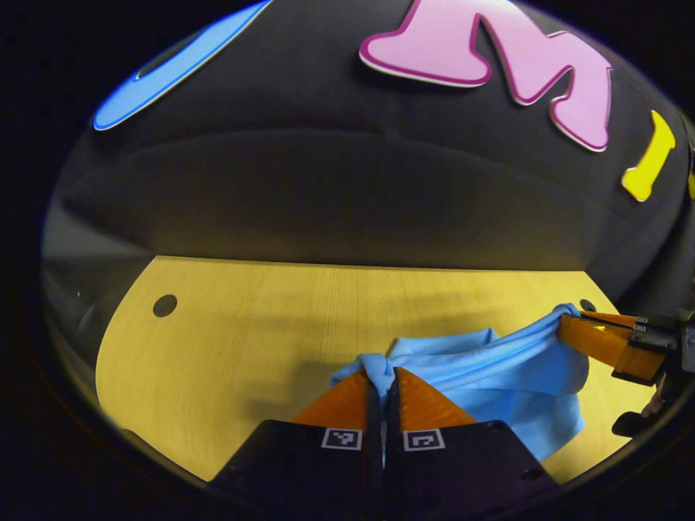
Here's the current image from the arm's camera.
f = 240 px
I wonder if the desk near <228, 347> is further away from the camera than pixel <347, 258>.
No

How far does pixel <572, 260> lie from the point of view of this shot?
Close to 345 mm.

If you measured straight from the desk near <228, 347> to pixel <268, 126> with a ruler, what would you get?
That's roughly 288 mm.

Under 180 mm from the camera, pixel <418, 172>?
No

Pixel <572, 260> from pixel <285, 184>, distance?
They're about 588 mm apart.

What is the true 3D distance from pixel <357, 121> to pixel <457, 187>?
Around 142 mm, point to point.

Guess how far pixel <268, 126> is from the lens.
About 182 mm.

